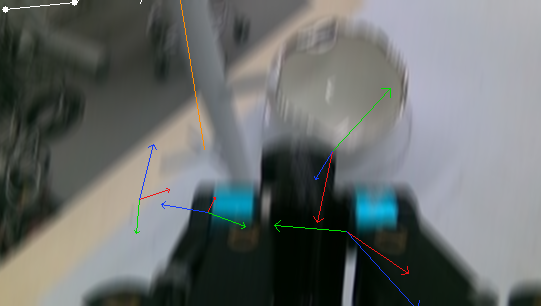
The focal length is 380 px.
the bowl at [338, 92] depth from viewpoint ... 16.6in
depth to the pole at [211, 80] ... 8.6in
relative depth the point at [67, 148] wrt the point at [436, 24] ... 31.5in
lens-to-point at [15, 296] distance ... 15.0in
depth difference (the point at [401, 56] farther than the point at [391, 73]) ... 4.7in
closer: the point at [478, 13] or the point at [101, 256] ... the point at [101, 256]
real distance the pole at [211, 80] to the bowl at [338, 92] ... 9.2in
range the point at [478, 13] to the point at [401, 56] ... 5.4in
